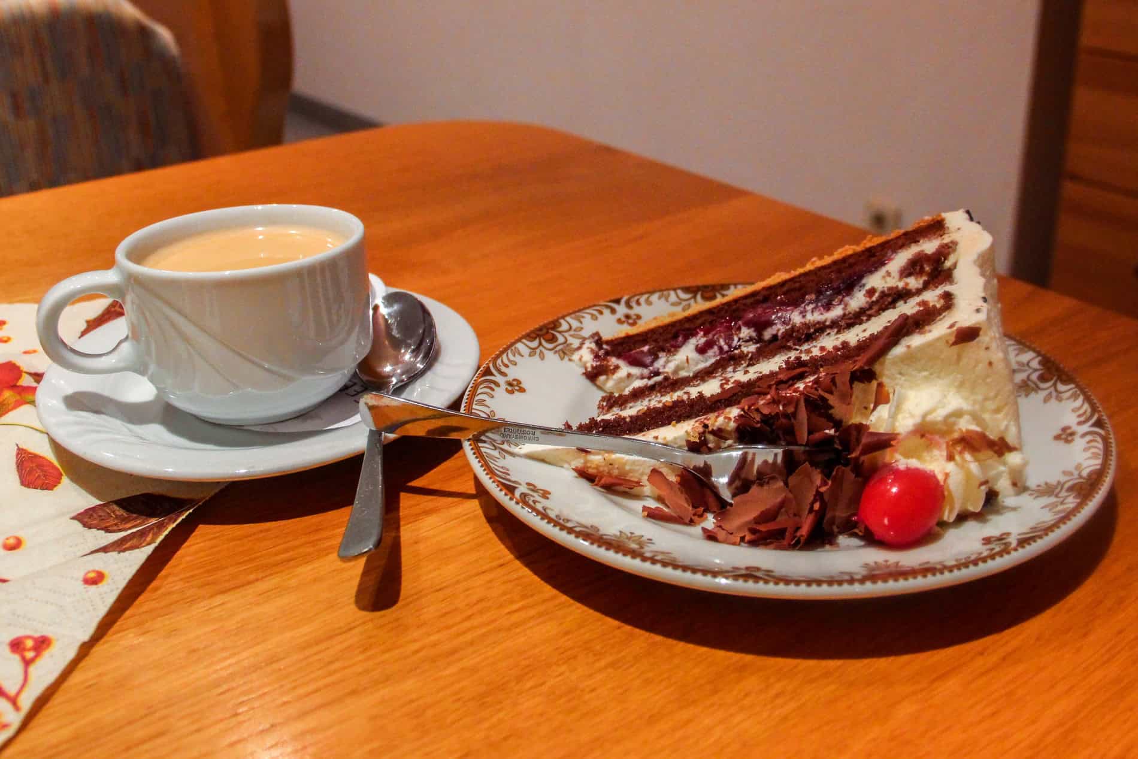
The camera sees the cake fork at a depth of 43 cm.
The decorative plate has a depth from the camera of 38 cm.
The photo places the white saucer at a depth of 44 cm.
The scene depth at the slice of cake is 44 cm.
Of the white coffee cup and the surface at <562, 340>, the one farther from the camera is the surface at <562, 340>.
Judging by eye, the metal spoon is 48 cm from the camera.
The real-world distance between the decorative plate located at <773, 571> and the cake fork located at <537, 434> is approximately 9 cm.
